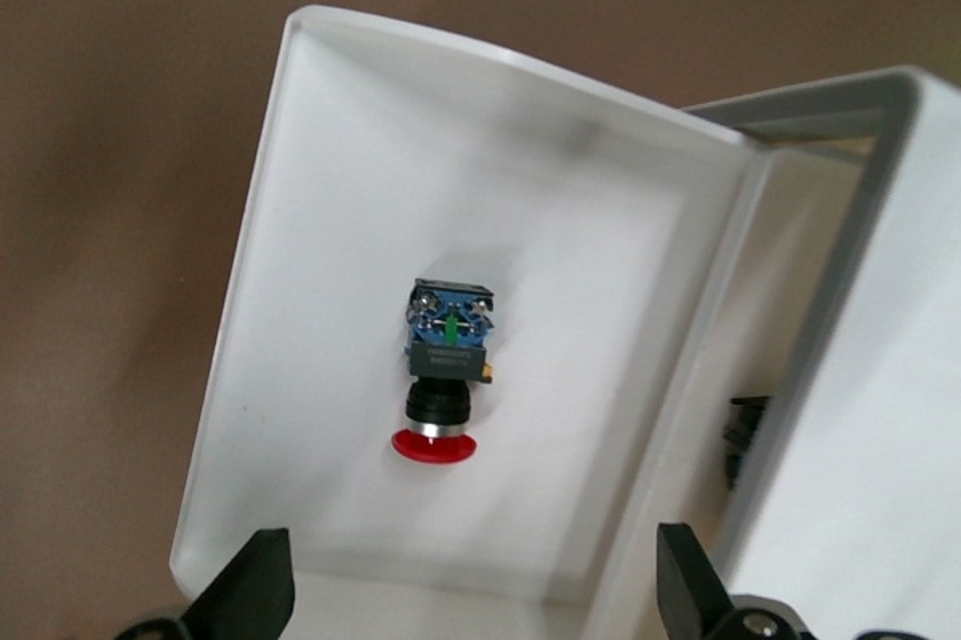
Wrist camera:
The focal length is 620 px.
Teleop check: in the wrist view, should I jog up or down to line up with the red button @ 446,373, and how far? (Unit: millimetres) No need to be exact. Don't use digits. up by nineteen millimetres
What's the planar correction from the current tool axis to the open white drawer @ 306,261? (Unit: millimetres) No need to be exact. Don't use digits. left by seventy-nine millimetres, up by sixty-nine millimetres
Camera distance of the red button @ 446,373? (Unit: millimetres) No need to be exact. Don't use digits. two hundred seventy-three millimetres
